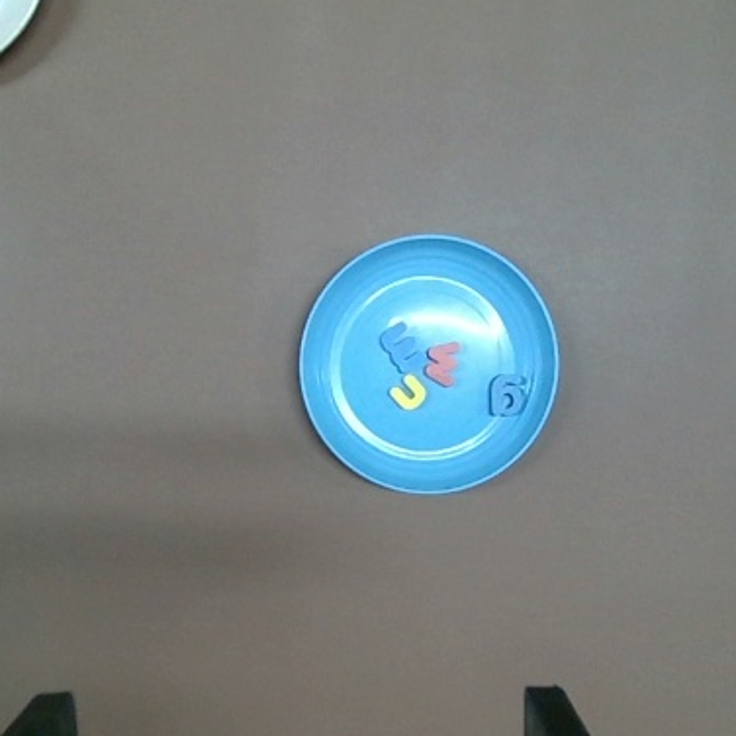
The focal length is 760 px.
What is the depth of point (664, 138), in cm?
57.9
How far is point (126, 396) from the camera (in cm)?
60.2
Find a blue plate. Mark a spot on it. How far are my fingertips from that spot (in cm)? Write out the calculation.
Where the fingertips would meet: pixel (302, 699), depth: about 16.4 cm
Blue plate: pixel (429, 347), depth: about 59.1 cm
Forward = object depth - fingertip depth = 59.1 - 16.4 = 42.7 cm
Right of the fingertips: about 7.1 cm
Down from the fingertips: about -11.9 cm
Distance = sqrt(forward^2 + right^2 + down^2) = sqrt(42.7^2 + 7.1^2 + (-11.9)^2) = 44.9 cm
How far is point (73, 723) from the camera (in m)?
0.15
